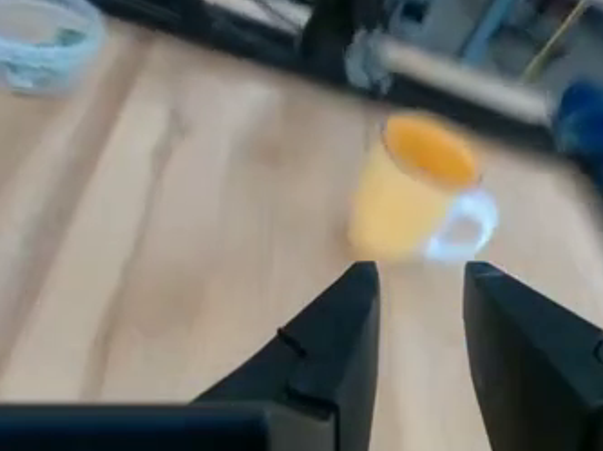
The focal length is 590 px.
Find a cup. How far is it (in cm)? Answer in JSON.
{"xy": [421, 196], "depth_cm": 42.9}
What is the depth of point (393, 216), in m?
0.448
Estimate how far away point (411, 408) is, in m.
0.394
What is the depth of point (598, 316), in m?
0.558
